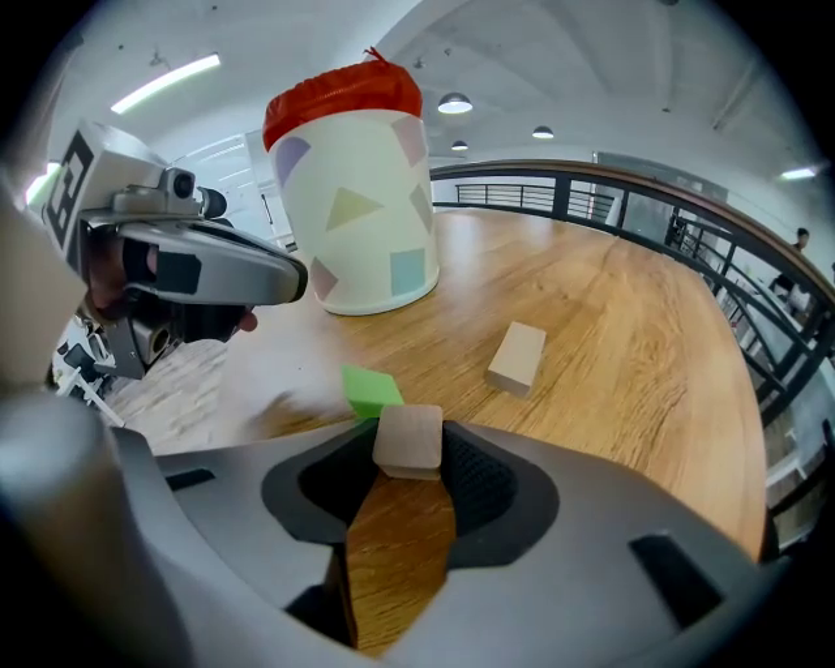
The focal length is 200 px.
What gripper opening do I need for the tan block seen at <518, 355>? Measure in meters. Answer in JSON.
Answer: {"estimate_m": 0.032}
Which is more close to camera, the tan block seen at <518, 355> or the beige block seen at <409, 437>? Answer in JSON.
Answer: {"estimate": "beige block"}
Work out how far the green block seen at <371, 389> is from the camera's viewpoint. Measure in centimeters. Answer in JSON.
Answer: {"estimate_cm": 12.3}
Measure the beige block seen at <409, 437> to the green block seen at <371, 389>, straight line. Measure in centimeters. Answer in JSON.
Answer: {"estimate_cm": 4.3}
